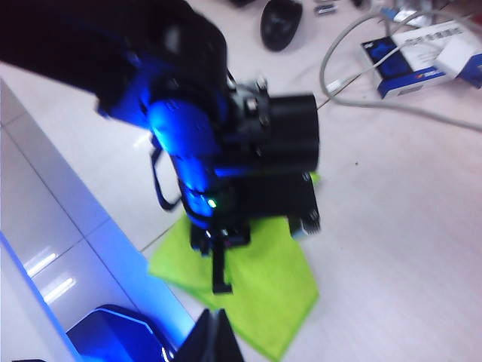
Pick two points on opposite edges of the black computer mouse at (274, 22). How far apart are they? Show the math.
True size ≈ 5.7 cm
Endpoints: (261, 18), (296, 29)
Size in pixels = √((296 - 261)² + (29 - 18)²) = 37 px
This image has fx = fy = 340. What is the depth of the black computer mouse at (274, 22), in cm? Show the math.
Depth = focal length · true size / size in pixels = 340 · 5.7 / 37 = 52.4 cm
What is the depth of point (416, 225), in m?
0.44
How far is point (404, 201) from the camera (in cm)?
45.1
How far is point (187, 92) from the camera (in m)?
0.17
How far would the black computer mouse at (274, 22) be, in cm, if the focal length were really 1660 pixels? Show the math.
Depth = focal length · true size / size in pixels = 1660 · 5.7 / 37 = 255.7 cm
